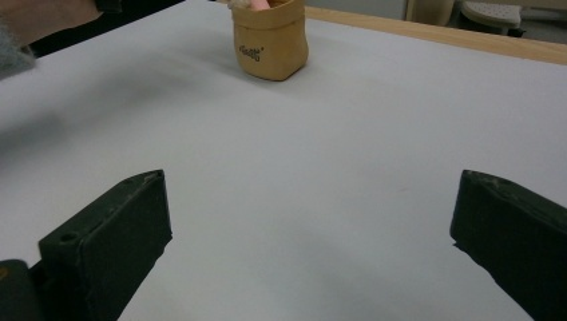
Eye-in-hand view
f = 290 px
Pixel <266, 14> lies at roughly 27.2 centimeters from the camera.
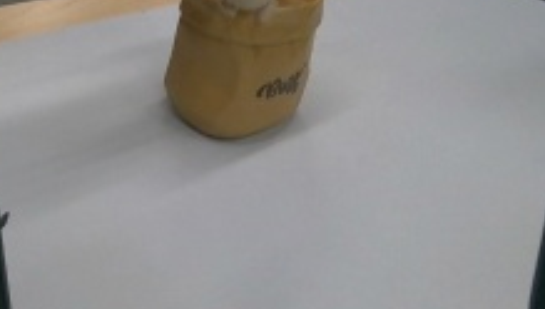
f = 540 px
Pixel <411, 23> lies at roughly 49.3 centimeters from the camera.
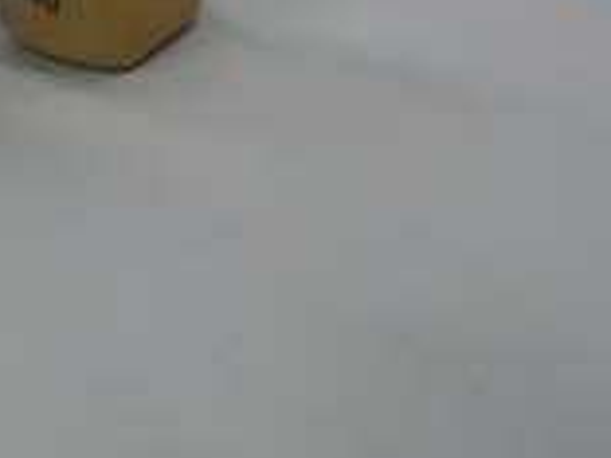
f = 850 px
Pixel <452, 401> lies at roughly 20.5 centimeters from the camera.
